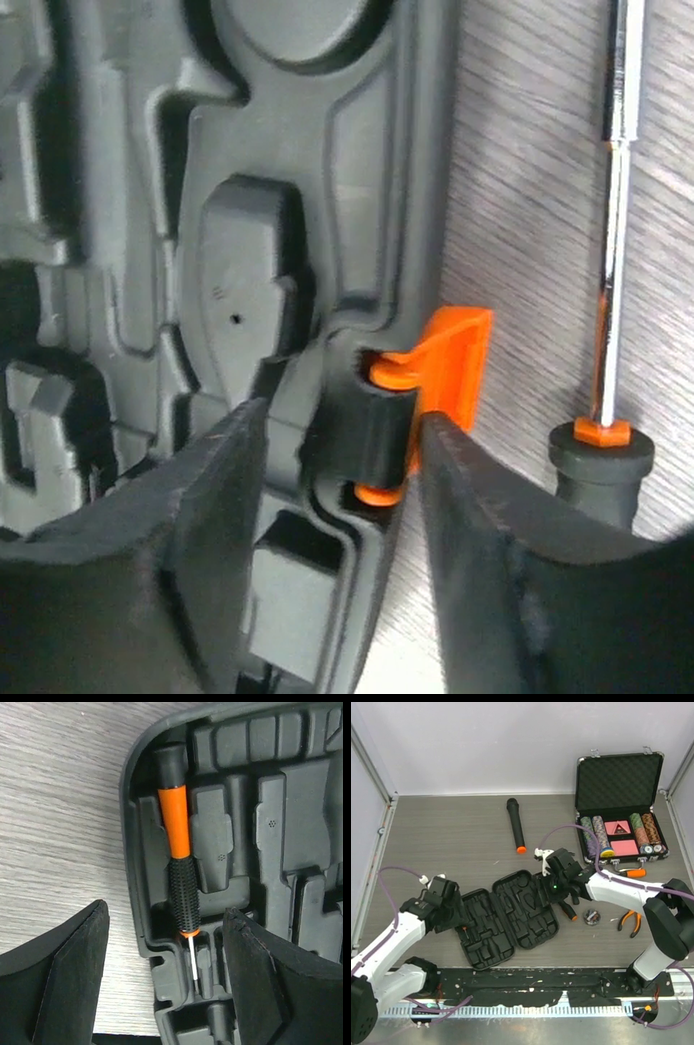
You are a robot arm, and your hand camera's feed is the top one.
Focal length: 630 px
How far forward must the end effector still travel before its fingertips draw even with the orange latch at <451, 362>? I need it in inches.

0.4 in along the approach axis.

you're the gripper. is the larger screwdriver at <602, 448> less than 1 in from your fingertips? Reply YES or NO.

NO

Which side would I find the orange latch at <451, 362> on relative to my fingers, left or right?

That's right.

